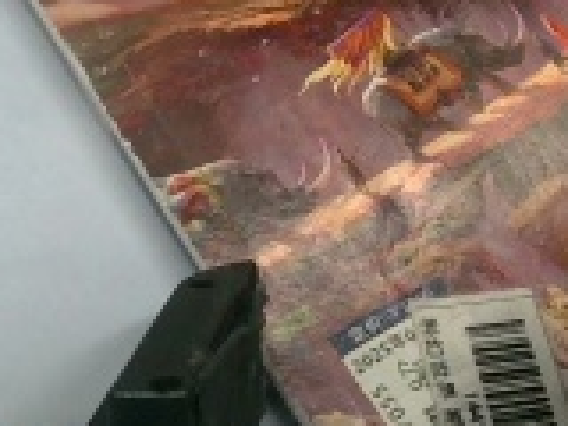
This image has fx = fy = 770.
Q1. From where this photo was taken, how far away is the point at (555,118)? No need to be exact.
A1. approx. 12 centimetres

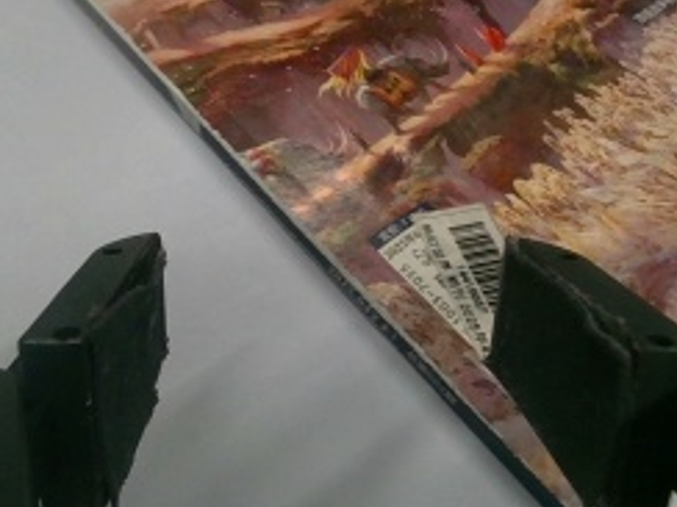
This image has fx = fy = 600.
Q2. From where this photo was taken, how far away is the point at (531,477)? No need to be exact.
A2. approx. 12 centimetres

